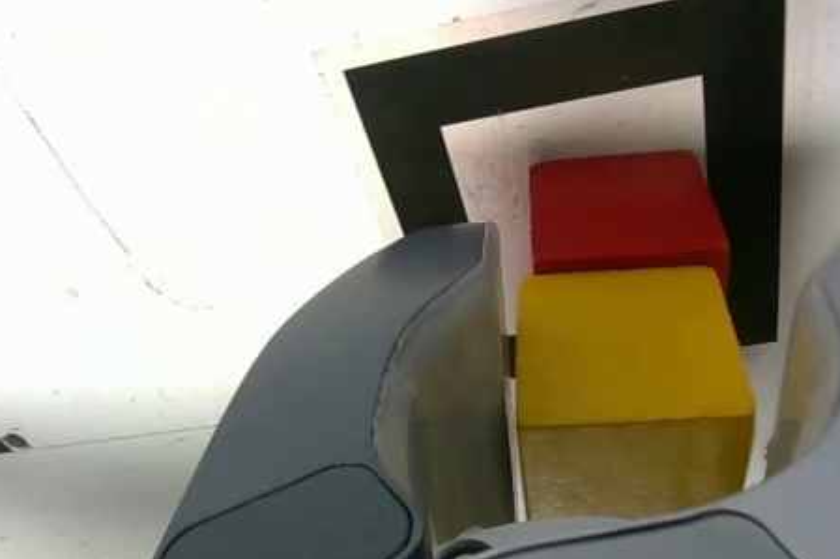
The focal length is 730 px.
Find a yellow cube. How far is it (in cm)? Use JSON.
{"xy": [637, 414], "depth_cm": 12.0}
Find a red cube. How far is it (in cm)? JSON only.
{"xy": [623, 212], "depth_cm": 16.1}
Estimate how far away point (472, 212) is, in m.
0.191
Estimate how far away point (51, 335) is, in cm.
22.5
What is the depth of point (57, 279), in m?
0.210
